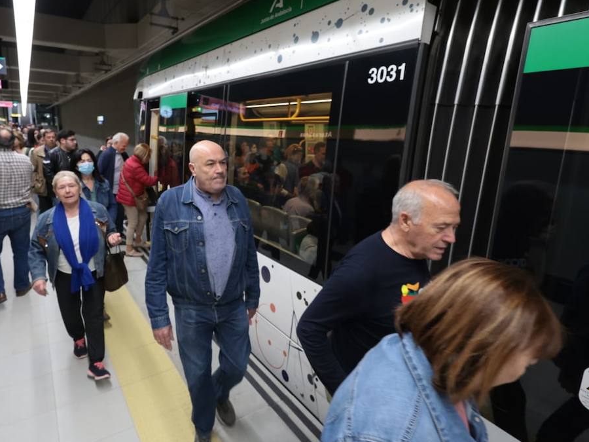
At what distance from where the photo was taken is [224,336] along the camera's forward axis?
218cm

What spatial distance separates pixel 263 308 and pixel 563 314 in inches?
75.9

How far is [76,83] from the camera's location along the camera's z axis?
14281mm

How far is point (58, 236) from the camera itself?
93.4 inches

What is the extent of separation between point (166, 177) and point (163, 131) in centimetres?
64

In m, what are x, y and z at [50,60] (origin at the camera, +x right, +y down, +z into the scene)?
(-8.37, -5.50, 11.06)

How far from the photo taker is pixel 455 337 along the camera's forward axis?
787mm

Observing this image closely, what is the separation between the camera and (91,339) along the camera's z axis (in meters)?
2.69

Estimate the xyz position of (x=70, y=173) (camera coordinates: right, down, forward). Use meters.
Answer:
(-1.60, -0.34, 2.37)

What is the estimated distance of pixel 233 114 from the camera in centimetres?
296

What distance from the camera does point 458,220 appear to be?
140 centimetres

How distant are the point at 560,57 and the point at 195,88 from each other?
3427 mm

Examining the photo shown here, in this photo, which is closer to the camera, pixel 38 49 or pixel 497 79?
pixel 497 79

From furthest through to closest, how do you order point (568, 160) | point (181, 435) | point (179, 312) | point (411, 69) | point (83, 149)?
point (83, 149)
point (181, 435)
point (179, 312)
point (411, 69)
point (568, 160)

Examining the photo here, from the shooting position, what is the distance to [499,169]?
1498 mm

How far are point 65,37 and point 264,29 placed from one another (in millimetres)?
7073

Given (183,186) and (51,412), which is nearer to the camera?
(183,186)

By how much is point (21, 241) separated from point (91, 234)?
1.97 meters

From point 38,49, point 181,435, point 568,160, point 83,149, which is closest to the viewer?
point 568,160

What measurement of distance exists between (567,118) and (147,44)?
23.4 ft

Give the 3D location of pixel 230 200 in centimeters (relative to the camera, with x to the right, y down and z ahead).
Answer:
(-38, -13, 202)

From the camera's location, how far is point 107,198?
180 inches

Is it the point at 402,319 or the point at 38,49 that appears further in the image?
the point at 38,49
